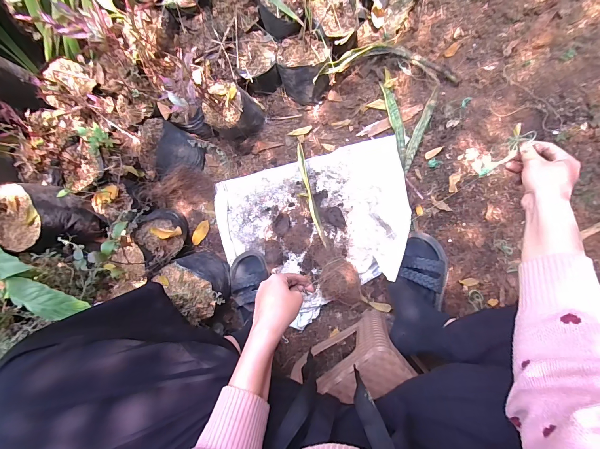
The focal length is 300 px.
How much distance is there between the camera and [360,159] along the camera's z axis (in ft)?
2.393

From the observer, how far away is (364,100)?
723 mm

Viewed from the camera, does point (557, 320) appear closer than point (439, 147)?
Yes

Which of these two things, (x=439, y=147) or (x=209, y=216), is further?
(x=209, y=216)

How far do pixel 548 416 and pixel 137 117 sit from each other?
33.46 inches

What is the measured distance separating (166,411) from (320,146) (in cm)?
62.8

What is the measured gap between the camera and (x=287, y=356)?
29.28 inches

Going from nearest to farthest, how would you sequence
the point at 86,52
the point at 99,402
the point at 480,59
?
1. the point at 99,402
2. the point at 480,59
3. the point at 86,52

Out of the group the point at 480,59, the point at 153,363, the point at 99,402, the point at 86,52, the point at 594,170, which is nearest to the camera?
the point at 99,402

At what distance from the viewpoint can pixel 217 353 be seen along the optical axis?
410mm

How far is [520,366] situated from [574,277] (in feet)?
0.366

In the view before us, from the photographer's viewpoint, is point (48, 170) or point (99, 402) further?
point (48, 170)

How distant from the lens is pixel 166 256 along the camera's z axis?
0.677m

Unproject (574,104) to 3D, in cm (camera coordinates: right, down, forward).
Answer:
(53.0, -23.2, 57.5)

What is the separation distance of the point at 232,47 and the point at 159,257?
1.649 ft

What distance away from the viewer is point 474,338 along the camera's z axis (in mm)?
496

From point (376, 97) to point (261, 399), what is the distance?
68.3cm

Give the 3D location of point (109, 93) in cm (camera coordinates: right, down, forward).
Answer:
(-44.7, -30.7, 69.9)

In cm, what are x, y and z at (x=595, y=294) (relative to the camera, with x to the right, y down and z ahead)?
(30.7, 7.3, 31.0)

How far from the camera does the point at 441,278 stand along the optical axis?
2.133 feet

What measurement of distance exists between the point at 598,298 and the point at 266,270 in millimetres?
589

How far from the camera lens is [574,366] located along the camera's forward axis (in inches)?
10.85

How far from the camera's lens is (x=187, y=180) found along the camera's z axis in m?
0.732
